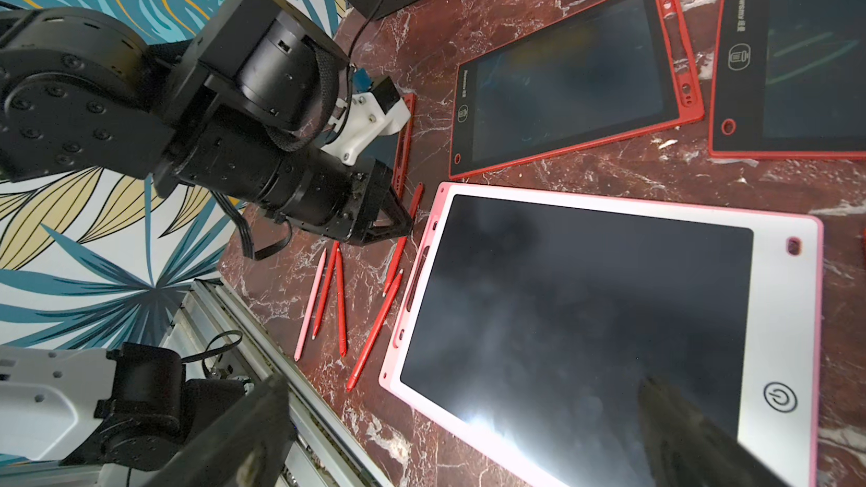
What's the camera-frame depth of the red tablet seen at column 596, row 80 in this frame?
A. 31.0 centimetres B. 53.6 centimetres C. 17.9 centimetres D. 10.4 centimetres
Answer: A.
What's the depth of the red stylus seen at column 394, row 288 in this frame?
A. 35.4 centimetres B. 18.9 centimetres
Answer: A.
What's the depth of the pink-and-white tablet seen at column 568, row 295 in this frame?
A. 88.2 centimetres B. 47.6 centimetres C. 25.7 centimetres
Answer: C.
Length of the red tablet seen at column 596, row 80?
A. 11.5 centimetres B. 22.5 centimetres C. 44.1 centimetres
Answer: B.
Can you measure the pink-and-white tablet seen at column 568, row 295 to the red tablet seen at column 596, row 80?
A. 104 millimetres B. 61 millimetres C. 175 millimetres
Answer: C.
